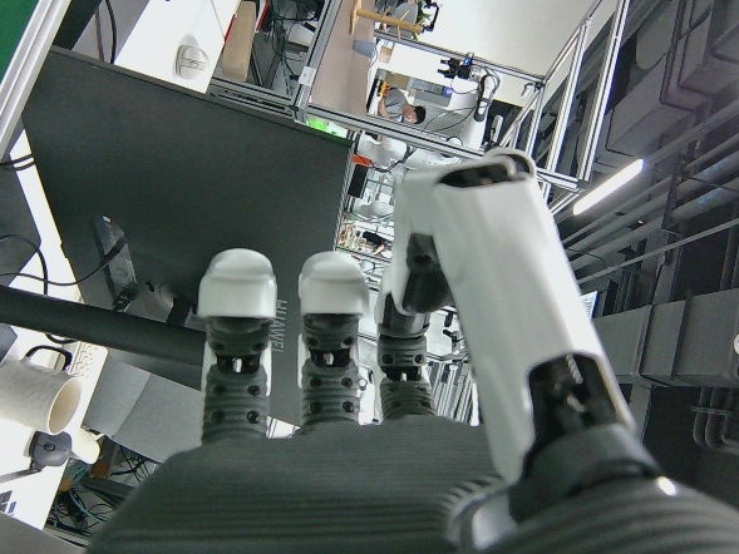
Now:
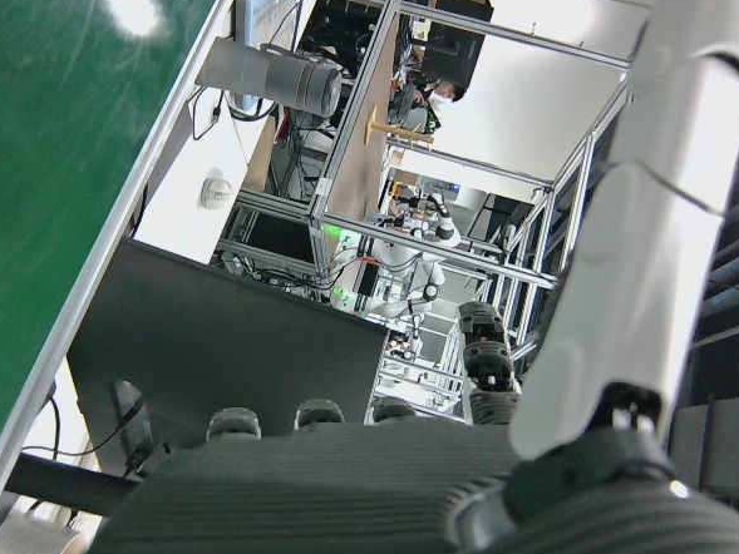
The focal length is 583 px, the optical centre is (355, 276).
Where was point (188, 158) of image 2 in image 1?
[159, 18]
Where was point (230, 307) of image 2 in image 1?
[199, 128]
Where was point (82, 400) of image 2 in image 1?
[65, 242]
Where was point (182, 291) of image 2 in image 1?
[152, 113]
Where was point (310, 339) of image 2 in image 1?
[278, 157]
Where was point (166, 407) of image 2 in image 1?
[146, 244]
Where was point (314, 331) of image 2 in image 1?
[281, 149]
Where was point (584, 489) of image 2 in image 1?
on the gripper
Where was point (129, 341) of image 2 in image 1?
[106, 173]
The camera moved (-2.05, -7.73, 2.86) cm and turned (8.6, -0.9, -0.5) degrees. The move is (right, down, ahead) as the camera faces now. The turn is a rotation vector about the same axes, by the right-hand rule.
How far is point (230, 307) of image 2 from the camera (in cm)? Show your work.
Same point in image 1: (199, 128)
Lens distortion: small
Without the rotation = (199, 128) rotated by (-8.6, 0.9, 0.5) degrees = (214, 218)
Parallax in y = 218 − 307 = -89 px
Pixels from centre = 218 − 276 = -58 px
Depth = (focal length × move down − pixels from centre × move ahead) / parallax = (583 × (-7.73) − (-58) × 2.86) / (-89) = (-4506.59 − (-165.88)) / (-89) = -4340.71 / (-89) = 48.8 cm
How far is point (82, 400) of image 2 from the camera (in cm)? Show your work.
Same point in image 1: (65, 242)
Lens distortion: small
Without the rotation = (65, 242) rotated by (-8.6, 0.9, 0.5) degrees = (76, 327)
Parallax in y = 327 − 400 = -73 px
Pixels from centre = 327 − 276 = 51 px
Depth = (focal length × move down − pixels from centre × move ahead) / parallax = (583 × (-7.73) − 51 × 2.86) / (-73) = (-4506.59 − 145.86) / (-73) = -4652.45 / (-73) = 63.7 cm
